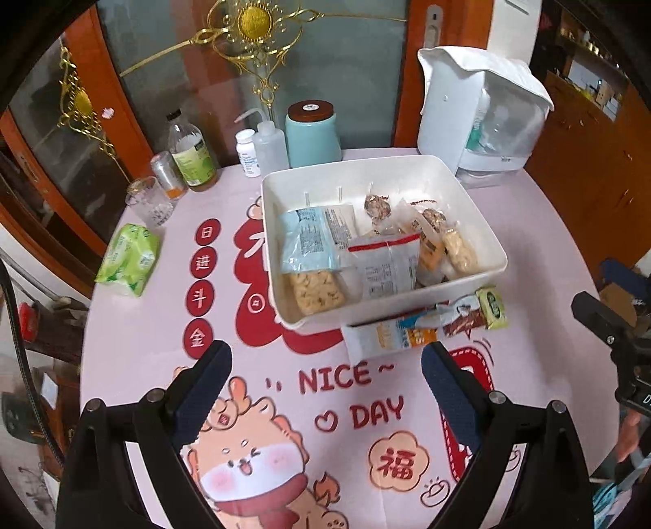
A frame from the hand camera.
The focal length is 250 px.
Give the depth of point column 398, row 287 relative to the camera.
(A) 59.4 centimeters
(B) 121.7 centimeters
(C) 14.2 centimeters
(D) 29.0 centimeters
D
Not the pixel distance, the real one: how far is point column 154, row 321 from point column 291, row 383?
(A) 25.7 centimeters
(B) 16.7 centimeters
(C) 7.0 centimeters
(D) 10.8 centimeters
A
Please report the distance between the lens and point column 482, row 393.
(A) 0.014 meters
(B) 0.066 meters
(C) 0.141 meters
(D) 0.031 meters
B
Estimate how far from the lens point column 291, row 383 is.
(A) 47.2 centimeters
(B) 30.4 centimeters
B
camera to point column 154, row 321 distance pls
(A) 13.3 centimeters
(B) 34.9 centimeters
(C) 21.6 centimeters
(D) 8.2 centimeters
B
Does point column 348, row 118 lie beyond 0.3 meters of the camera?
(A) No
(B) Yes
B
